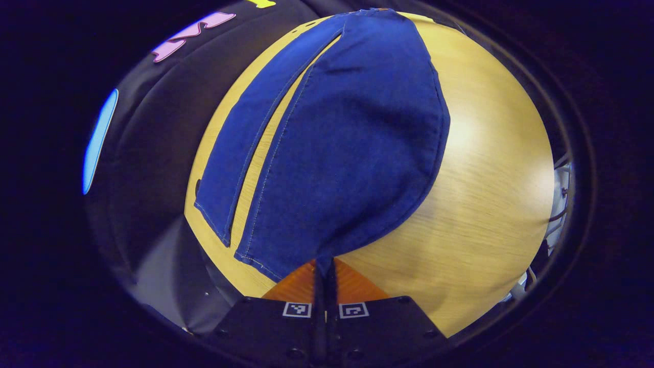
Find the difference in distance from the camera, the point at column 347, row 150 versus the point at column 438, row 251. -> 52mm
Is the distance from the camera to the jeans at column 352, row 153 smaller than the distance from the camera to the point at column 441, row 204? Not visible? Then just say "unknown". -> Nope
